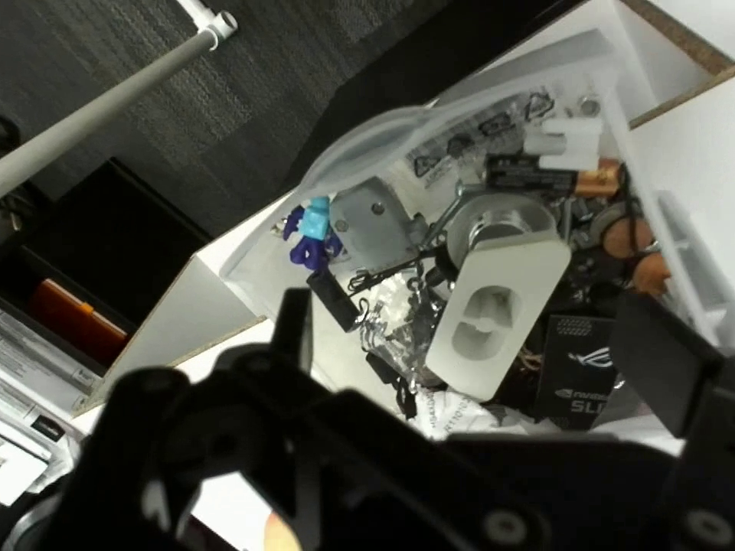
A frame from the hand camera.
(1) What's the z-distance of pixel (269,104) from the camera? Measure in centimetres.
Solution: Maybe 117.2 centimetres.
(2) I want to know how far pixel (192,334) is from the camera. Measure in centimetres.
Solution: Around 71.7 centimetres.
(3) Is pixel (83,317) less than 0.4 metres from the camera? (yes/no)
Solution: No
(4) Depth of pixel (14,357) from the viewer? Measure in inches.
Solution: Its depth is about 35.5 inches.
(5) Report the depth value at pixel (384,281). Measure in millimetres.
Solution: I'd say 259 millimetres.
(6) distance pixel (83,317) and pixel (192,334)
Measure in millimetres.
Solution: It's about 465 millimetres.
